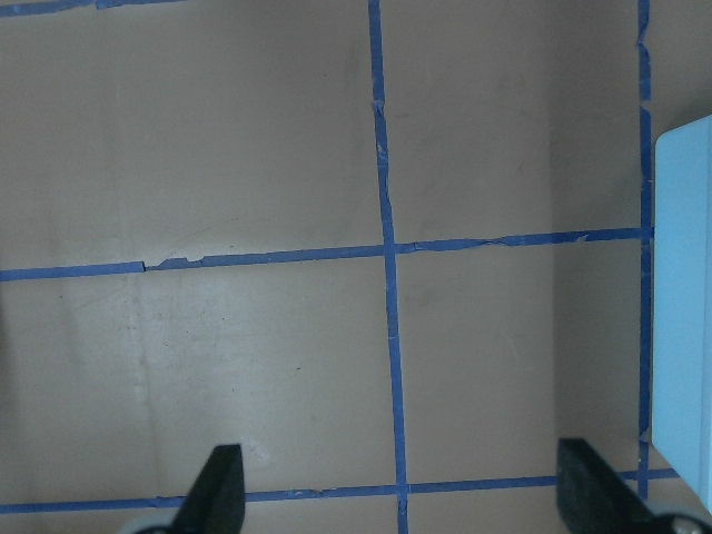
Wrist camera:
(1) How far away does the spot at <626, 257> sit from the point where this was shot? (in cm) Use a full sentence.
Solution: The spot at <626, 257> is at a depth of 48 centimetres.
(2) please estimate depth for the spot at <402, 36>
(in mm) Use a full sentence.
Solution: The spot at <402, 36> sits 457 millimetres from the camera.
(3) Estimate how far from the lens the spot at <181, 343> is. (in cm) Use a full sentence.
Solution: The camera is separated from the spot at <181, 343> by 50 centimetres.
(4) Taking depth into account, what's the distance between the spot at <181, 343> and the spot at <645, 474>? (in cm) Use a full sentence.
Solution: Between the spot at <181, 343> and the spot at <645, 474>, the distance is 47 centimetres.
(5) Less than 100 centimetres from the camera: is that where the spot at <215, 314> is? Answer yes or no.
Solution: Yes.
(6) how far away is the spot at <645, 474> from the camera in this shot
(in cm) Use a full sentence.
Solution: Seen from the camera, the spot at <645, 474> lies at a depth of 51 centimetres.
